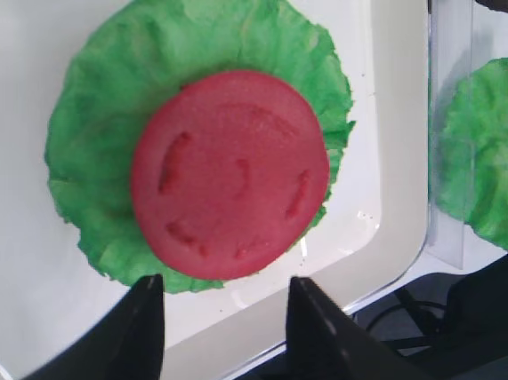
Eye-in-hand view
the white tray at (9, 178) lateral side relative to the gripper: Left
distance from fingertips to the green lettuce leaf: 6.9 centimetres
forward gap from fingertips along the gripper's axis to the red tomato slice: 4.6 centimetres
sideways and up-down TCP shift to the red tomato slice: Right by 0.2 centimetres, up by 2.0 centimetres
gripper-frame vertical shift to the white tray: Up by 1.8 centimetres
